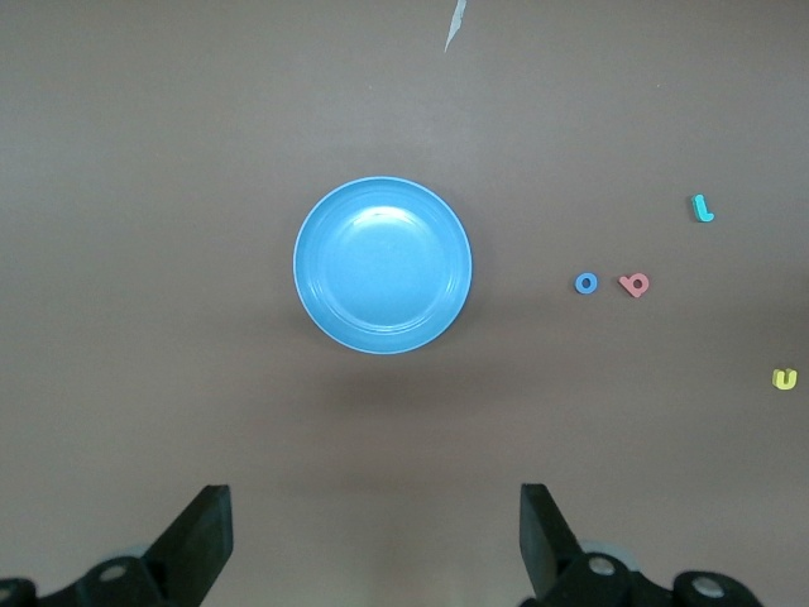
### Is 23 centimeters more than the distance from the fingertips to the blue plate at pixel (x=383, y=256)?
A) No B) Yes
A

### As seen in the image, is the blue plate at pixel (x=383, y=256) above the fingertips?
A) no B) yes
B

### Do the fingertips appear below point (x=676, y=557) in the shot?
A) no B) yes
A

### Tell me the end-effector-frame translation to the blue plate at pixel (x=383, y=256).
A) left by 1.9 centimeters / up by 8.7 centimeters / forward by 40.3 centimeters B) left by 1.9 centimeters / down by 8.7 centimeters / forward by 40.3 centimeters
A

